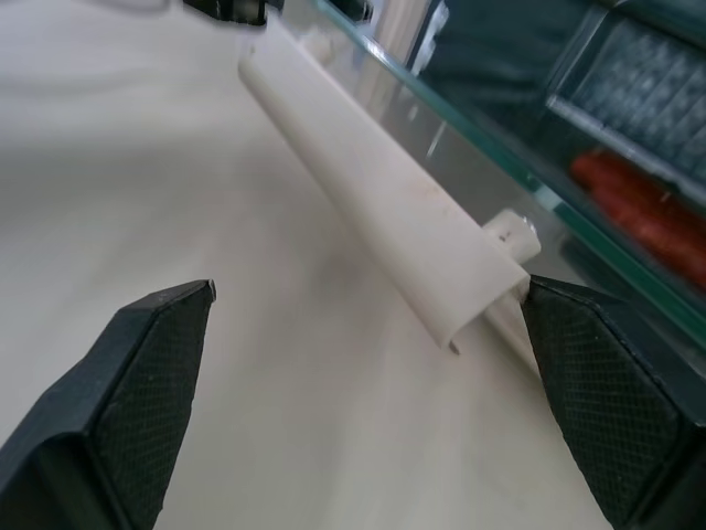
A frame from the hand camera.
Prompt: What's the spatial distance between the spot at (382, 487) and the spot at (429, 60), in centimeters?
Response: The distance is about 27.3 centimeters.

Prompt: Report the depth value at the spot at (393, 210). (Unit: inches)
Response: That's 4.6 inches.

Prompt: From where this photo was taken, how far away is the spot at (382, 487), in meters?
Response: The spot at (382, 487) sits about 0.171 meters away.

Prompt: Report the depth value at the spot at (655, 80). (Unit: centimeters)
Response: It's roughly 38.2 centimeters from the lens.

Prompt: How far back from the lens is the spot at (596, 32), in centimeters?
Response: About 39.3 centimeters from the camera.

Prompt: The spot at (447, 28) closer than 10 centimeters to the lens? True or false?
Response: false

